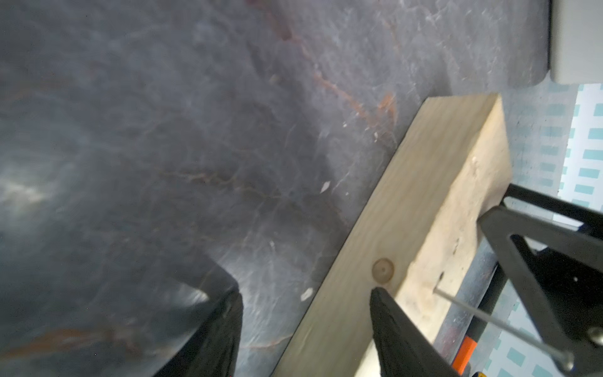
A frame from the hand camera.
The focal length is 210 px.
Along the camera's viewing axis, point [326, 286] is 12 centimetres out.
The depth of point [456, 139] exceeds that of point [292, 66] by 3 centimetres.
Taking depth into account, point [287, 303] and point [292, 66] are 11 centimetres apart.
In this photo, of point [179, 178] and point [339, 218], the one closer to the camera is point [179, 178].
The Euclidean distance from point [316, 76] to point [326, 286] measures 10 centimetres.
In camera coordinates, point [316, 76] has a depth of 9 centimetres.
